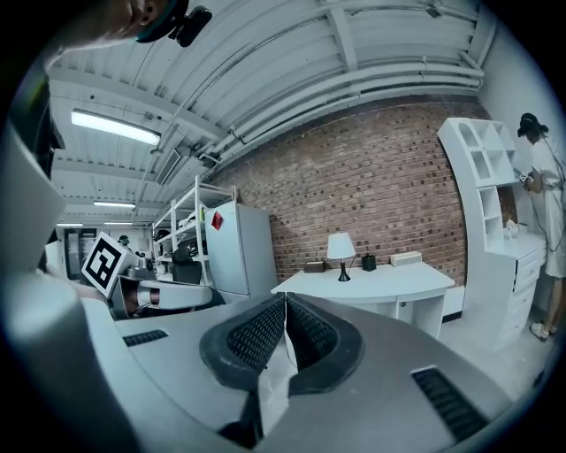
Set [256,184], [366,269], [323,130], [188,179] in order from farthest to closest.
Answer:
[188,179] → [256,184] → [323,130] → [366,269]

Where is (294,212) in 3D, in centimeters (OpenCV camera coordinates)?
(10.4, -15.9, 151.5)

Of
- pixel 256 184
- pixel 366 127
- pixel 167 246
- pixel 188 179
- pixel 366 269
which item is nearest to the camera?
pixel 366 269

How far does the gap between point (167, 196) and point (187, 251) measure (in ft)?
11.310

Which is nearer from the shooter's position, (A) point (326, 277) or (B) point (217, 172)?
(A) point (326, 277)

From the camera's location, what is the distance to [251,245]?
1.238 meters

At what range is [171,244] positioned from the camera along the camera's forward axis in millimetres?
3202

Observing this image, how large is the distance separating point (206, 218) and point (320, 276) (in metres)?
1.304

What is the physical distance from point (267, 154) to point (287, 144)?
0.321 meters

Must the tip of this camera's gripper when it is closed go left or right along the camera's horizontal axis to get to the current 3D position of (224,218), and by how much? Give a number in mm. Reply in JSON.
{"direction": "left", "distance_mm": 569}

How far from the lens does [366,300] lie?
0.634 m

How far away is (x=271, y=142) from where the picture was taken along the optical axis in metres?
1.678

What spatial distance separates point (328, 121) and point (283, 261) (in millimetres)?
1795

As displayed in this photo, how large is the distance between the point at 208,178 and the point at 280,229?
1962mm

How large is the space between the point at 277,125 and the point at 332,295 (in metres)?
1.846

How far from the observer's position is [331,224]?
4.364 ft

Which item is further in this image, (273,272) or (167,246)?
(167,246)

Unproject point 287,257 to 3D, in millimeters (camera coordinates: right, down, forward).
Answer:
(23, 373, 1552)

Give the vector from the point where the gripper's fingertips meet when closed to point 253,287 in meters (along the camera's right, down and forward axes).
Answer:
(-0.298, 0.514, 1.055)

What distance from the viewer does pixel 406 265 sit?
33.85 inches

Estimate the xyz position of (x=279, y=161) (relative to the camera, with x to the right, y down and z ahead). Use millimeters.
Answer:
(-78, -844, 1614)

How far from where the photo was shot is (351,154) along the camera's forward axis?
1220mm

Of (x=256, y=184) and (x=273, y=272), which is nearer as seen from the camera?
(x=273, y=272)

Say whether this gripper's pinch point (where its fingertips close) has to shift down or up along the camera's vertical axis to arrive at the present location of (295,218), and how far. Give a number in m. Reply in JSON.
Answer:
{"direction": "up", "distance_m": 0.140}

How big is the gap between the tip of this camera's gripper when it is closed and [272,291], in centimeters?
97.0

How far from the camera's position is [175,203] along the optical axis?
1827 millimetres

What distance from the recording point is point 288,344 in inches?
36.61
